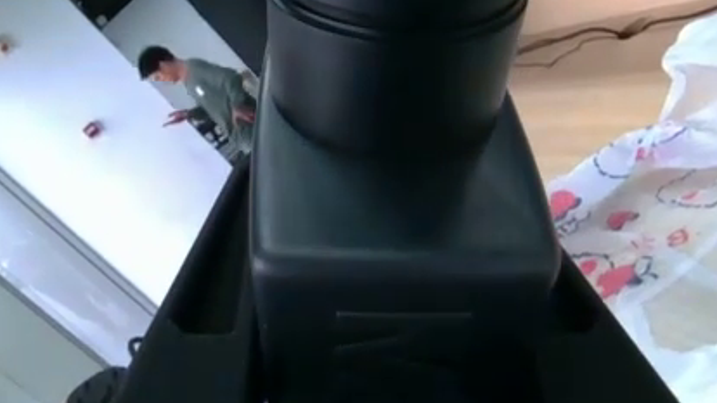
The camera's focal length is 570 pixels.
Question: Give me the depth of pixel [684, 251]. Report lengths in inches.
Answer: Roughly 17.1 inches.

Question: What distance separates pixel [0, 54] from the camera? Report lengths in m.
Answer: The depth is 3.023 metres.

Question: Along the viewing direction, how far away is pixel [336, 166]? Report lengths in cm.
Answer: Somewhere near 7.7 centimetres.

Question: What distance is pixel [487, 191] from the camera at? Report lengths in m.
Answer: I'd estimate 0.076 metres.

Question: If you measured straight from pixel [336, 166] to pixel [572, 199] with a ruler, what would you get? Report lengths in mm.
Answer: About 507 millimetres.

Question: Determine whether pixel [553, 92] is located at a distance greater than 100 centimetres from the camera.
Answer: Nope

